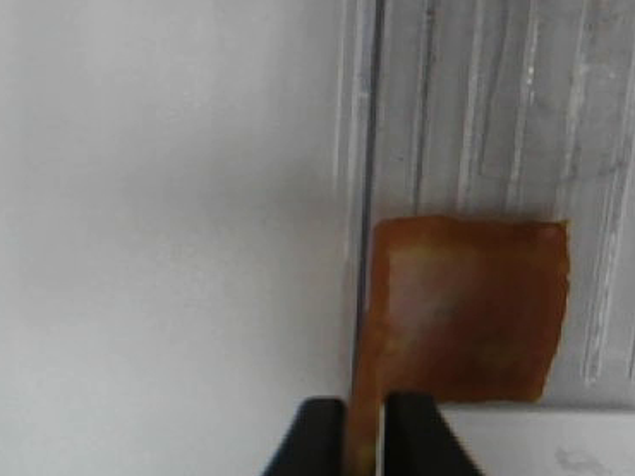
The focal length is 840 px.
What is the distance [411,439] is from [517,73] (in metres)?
0.10

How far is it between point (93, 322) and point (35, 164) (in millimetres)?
36

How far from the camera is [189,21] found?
17.1 cm

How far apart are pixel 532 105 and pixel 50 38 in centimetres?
9.9

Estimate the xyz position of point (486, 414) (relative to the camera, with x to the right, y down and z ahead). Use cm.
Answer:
(4.0, 4.2, 19.8)

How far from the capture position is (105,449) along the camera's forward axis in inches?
7.73

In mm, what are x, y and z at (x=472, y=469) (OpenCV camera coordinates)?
(17, 26, 95)

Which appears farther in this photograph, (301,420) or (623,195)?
(623,195)

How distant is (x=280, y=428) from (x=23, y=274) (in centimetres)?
6.6

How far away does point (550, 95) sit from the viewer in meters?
0.18

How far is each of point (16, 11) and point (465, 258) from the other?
0.340 ft

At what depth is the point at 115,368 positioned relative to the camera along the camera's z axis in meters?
0.19

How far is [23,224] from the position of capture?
181 millimetres

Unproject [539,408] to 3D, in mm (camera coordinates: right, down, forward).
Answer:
(52, 40, 198)

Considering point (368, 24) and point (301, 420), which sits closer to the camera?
point (301, 420)

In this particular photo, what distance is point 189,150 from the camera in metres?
0.18

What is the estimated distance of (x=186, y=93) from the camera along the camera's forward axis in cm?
17.5

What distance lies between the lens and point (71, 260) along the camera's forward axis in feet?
0.60

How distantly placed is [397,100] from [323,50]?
0.02 metres

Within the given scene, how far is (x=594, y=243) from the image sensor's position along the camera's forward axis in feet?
0.61
